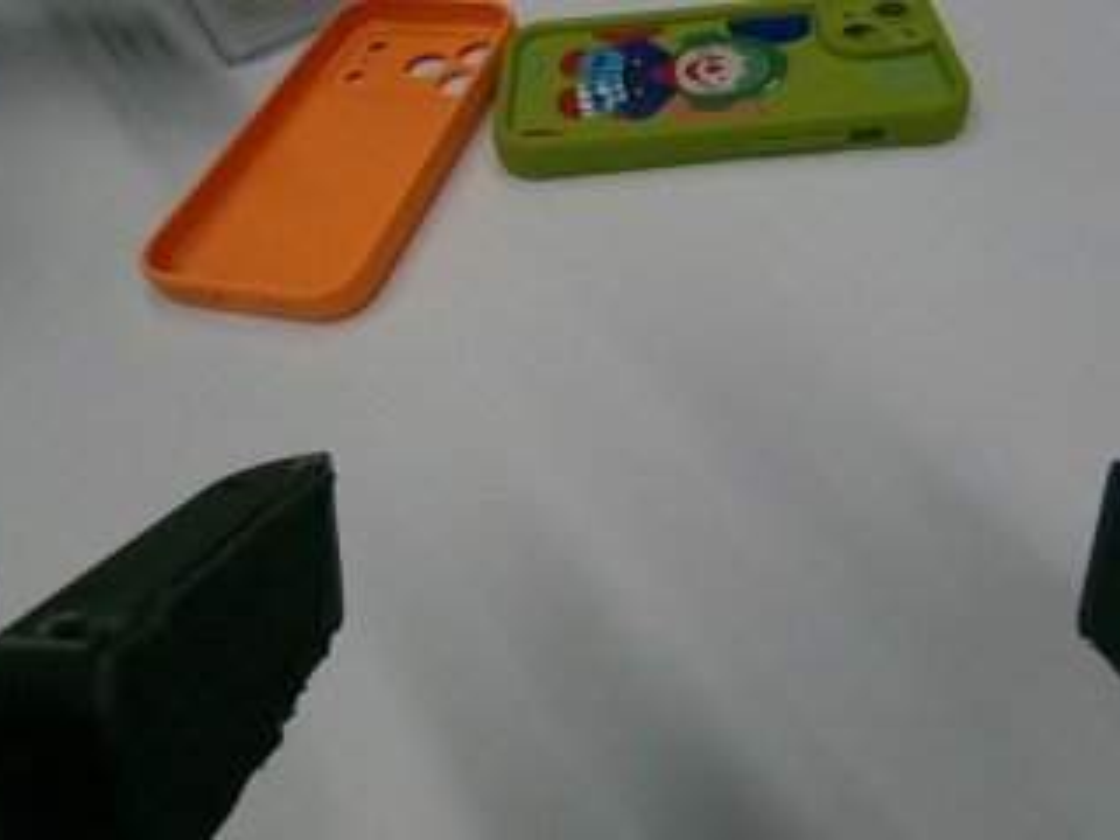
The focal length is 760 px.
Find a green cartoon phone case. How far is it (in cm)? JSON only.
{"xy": [719, 82], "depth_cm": 25.0}
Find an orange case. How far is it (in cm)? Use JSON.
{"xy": [281, 239], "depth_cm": 24.0}
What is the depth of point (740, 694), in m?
0.15
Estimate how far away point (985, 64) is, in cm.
26.0
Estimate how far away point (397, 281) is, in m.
0.23
